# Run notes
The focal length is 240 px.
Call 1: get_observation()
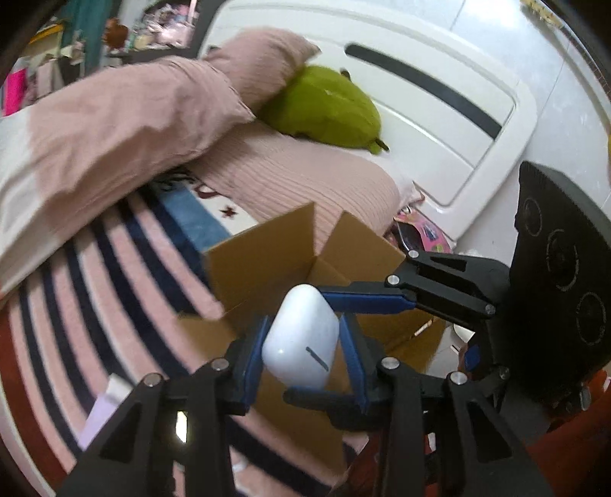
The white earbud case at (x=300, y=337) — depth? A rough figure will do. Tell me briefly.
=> Close to 9 cm.
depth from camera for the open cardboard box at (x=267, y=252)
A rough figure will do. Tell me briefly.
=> It's about 22 cm away.
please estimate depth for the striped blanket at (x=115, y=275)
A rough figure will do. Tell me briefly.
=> Looks like 28 cm.
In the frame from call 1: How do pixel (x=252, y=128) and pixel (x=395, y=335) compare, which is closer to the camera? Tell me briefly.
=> Looks like pixel (x=395, y=335).
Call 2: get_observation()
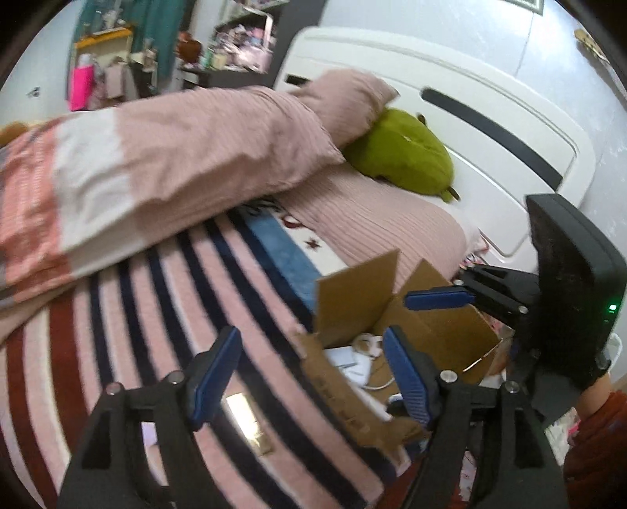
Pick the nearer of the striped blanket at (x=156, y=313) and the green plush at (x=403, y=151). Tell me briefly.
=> Should be the striped blanket.
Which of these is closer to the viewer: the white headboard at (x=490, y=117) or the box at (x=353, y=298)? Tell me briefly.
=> The box sits closer.
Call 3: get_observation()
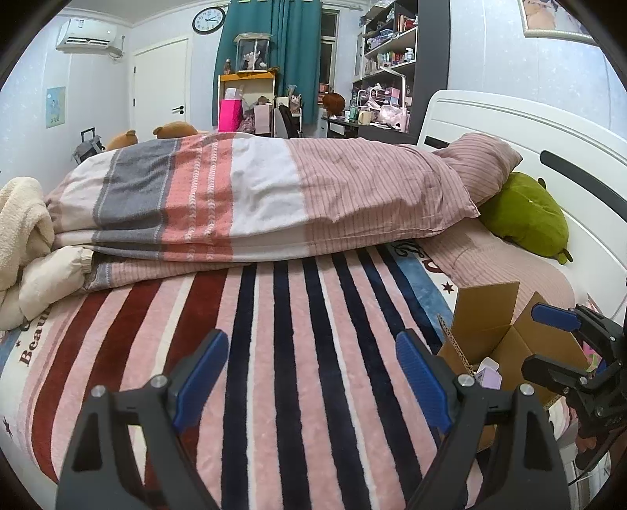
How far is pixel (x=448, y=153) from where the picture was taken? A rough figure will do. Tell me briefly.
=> 55 cm from the camera.
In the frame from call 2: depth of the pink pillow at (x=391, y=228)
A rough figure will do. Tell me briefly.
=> It's 48 cm away.
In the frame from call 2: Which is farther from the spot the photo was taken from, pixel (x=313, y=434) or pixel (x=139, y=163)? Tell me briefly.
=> Farther: pixel (x=139, y=163)
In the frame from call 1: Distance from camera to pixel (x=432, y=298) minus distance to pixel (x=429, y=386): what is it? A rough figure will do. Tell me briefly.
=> Something like 4 cm.
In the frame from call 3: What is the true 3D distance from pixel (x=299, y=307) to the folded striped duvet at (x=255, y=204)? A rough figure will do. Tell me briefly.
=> Looks like 24 cm.
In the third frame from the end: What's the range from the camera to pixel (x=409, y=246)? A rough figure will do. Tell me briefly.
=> 50 cm.
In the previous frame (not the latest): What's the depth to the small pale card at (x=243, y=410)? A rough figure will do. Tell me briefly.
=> 26 cm from the camera.
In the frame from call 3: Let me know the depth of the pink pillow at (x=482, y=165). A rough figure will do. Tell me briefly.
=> 48 cm or so.
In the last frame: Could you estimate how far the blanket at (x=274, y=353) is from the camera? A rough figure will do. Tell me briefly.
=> It's roughly 36 cm from the lens.
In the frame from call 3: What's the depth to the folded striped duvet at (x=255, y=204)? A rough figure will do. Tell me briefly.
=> It's about 50 cm away.
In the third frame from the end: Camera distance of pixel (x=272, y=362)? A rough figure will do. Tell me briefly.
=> Its depth is about 9 cm.
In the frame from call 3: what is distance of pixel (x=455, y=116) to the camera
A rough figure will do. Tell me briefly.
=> Close to 93 cm.
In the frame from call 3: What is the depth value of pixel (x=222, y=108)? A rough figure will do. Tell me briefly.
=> Maybe 199 cm.
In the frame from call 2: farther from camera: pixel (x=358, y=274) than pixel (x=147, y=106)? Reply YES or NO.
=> NO
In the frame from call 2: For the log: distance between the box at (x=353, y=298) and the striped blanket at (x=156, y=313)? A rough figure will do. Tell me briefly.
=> That's roughly 30 cm.
